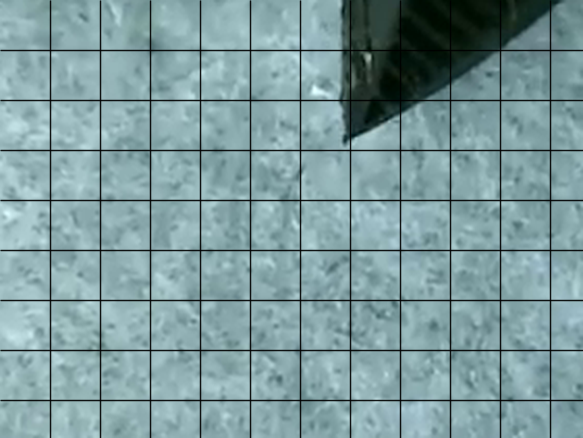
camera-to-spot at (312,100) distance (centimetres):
13.2
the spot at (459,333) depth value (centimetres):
12.6
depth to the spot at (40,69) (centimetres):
13.5
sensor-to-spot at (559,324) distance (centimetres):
12.6
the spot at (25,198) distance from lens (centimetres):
13.2
